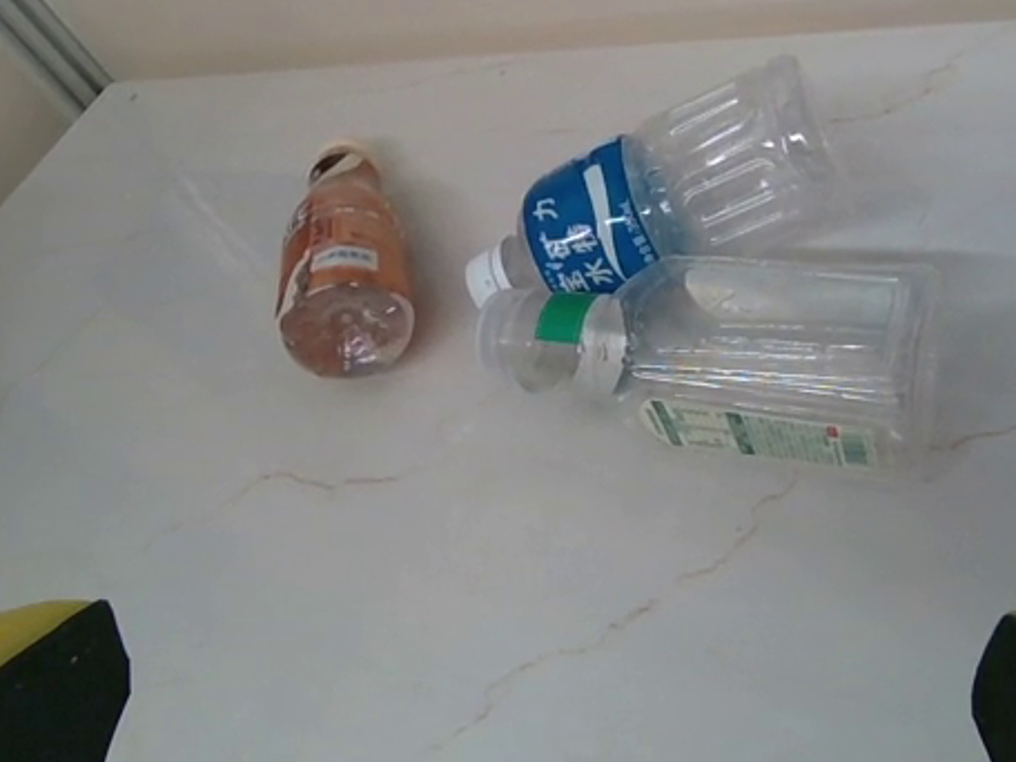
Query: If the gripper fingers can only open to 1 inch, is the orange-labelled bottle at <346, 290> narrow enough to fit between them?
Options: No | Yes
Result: No
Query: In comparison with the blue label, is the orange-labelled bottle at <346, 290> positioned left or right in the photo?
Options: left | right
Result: left
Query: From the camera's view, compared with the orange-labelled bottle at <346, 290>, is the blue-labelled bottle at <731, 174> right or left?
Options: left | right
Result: right
